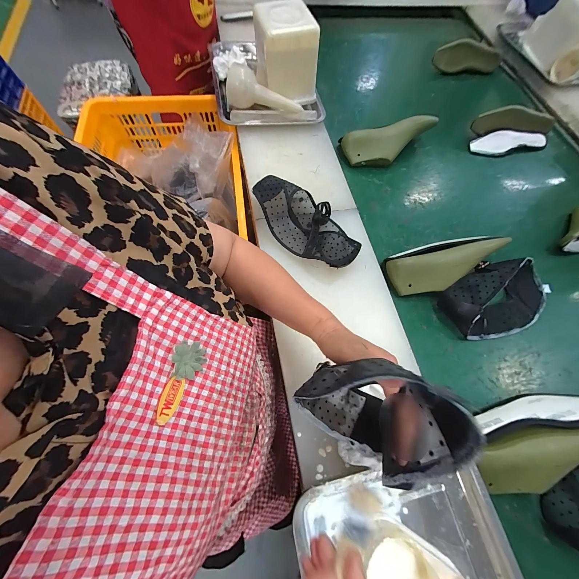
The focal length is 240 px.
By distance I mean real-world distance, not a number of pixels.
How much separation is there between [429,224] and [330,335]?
0.541 meters

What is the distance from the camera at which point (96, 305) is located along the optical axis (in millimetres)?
183

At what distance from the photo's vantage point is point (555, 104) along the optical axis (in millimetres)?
857

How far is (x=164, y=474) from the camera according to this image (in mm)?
203

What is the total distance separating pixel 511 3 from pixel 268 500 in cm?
204.2

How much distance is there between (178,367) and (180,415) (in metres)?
0.046

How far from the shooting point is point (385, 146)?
68.9 centimetres

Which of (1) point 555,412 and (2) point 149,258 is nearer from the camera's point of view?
(2) point 149,258

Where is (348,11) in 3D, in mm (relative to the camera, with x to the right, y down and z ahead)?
(260, -1223, 1076)

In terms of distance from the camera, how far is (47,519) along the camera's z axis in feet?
0.477

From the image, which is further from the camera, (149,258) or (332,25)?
(332,25)

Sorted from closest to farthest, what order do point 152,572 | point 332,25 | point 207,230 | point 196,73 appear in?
1. point 152,572
2. point 207,230
3. point 196,73
4. point 332,25

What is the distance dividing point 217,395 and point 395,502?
0.337 meters

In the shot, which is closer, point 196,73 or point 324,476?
point 324,476

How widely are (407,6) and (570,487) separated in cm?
173.8

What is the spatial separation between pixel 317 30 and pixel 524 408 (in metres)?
0.914

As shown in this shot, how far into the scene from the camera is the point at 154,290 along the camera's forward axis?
8.48 inches

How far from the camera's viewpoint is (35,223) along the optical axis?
154 millimetres

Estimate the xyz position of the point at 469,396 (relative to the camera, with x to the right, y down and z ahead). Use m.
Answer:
(0.360, 0.215, 0.490)

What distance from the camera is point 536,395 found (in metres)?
0.484

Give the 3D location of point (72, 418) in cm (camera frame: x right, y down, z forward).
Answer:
(-13.2, 7.9, 14.9)

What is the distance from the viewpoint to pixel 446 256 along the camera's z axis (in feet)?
1.758

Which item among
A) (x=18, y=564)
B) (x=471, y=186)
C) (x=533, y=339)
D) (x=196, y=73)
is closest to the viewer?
(x=18, y=564)
